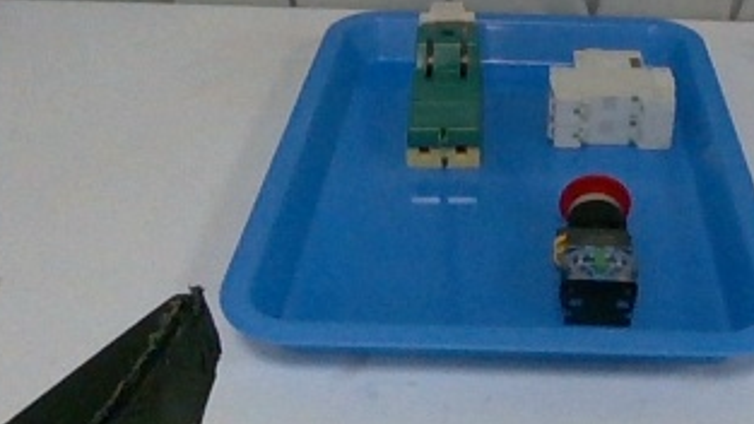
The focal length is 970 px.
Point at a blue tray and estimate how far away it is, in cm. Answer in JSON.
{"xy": [367, 254], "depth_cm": 50.9}
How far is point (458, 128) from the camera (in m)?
0.562
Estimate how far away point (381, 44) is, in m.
0.681
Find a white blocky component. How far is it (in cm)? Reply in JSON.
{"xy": [613, 99], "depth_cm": 58.1}
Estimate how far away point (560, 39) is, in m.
0.682
